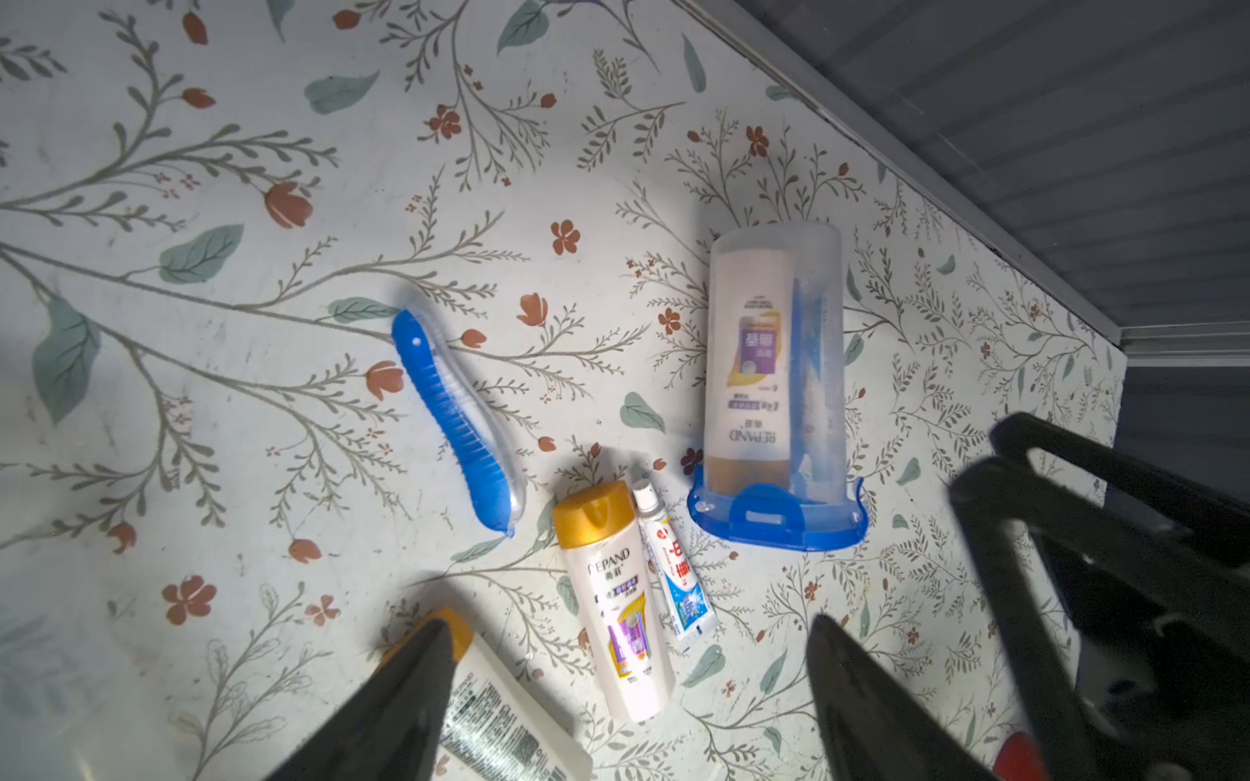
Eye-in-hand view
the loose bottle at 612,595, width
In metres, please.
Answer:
About 0.037 metres.
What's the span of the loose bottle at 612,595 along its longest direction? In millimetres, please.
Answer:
About 122 millimetres.
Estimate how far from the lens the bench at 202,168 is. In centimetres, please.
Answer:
About 16.6 centimetres.
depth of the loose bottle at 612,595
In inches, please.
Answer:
About 8.7 inches.
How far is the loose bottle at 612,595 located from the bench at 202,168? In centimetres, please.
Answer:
About 24.1 centimetres.
